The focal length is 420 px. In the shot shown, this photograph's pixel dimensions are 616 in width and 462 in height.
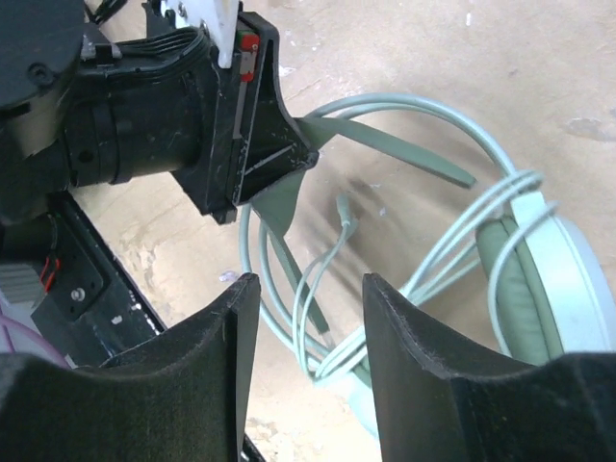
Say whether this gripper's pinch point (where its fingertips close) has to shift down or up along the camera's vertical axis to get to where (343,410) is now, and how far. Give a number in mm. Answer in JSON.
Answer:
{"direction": "down", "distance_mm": 133}

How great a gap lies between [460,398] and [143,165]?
175mm

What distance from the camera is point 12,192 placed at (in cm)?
15.2

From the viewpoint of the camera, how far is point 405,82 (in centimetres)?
32.7

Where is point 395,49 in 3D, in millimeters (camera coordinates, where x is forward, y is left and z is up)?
(330, -69, 143)

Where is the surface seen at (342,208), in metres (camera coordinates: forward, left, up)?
(0.346, -0.028, 0.018)

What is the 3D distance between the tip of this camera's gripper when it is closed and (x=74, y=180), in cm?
10.9

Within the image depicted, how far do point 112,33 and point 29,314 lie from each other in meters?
0.324

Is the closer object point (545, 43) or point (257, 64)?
point (257, 64)

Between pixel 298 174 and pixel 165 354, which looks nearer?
pixel 165 354

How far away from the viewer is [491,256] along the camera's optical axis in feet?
0.726

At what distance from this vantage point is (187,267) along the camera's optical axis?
0.404 m

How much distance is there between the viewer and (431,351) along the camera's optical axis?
78 mm

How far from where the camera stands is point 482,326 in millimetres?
306

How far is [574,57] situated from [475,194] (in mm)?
113

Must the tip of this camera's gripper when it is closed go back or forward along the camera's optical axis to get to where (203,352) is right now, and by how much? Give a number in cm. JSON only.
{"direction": "back", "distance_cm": 7.1}

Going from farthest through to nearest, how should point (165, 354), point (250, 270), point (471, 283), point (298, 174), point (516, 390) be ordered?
1. point (250, 270)
2. point (471, 283)
3. point (298, 174)
4. point (165, 354)
5. point (516, 390)

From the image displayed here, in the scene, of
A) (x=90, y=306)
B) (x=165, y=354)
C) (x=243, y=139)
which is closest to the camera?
(x=165, y=354)

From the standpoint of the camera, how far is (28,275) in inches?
18.41

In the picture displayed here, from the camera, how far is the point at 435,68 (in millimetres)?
319

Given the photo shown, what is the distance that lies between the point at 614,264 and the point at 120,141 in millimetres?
308

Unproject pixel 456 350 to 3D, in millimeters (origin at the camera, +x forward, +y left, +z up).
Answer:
(78, -28, -23)

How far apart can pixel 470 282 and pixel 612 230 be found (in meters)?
0.099

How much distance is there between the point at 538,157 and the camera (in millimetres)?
293

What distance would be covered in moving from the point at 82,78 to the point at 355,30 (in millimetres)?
246

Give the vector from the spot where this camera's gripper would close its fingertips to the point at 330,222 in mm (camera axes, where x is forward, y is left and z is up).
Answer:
(201, -18, 24)
